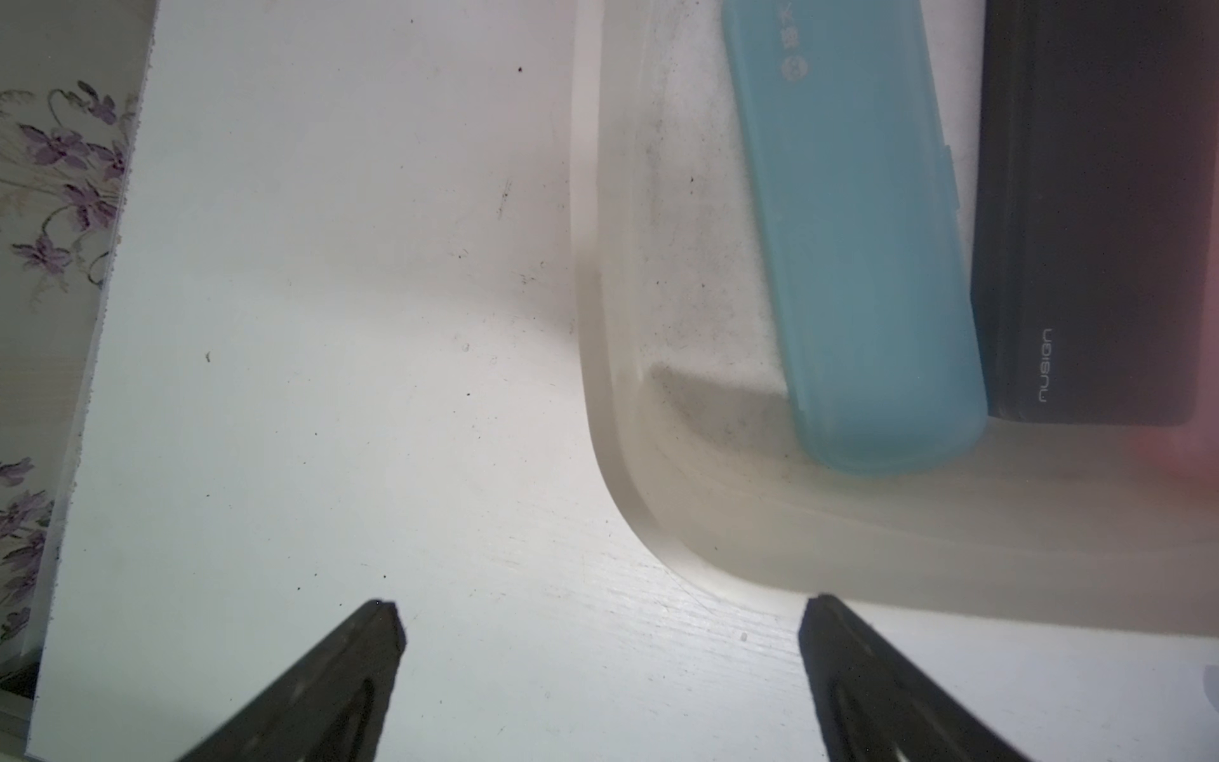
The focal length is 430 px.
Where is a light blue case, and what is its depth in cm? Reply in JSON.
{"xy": [832, 61], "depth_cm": 17.9}
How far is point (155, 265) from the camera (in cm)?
21.4
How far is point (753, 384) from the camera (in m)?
0.202
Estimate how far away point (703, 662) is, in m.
0.209
